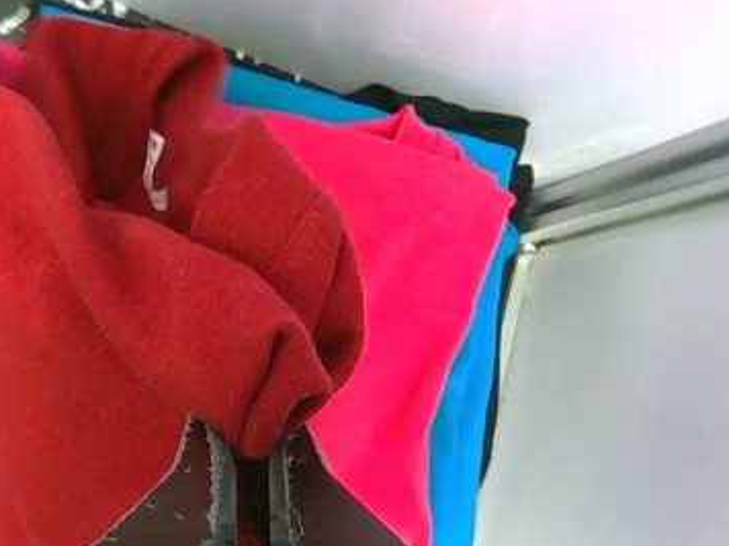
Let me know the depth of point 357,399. Around 33.2 centimetres.
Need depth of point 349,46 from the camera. Around 39.6 centimetres.
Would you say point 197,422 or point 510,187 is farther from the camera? Point 510,187.
